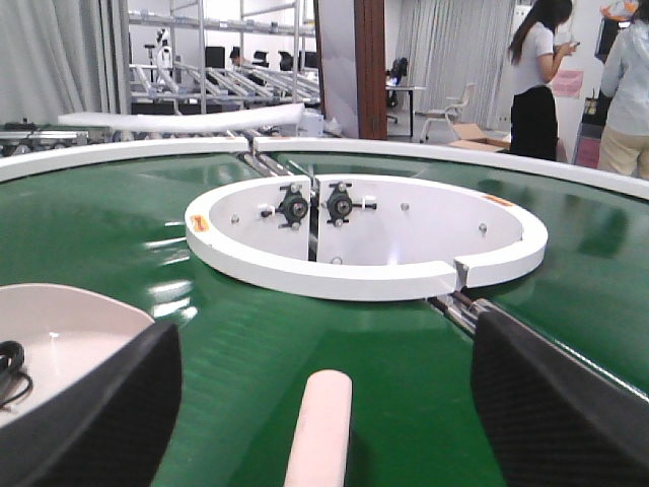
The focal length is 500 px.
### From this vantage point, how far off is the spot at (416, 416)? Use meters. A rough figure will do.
Roughly 0.46 meters

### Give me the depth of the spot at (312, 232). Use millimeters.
Roughly 1173 millimeters

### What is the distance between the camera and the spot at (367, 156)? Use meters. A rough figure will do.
Roughly 1.65 meters

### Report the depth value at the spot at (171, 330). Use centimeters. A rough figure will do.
Roughly 13 centimeters

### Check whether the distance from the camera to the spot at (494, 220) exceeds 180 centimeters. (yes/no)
No

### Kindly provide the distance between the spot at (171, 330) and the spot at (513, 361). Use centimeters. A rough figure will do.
Roughly 8 centimeters

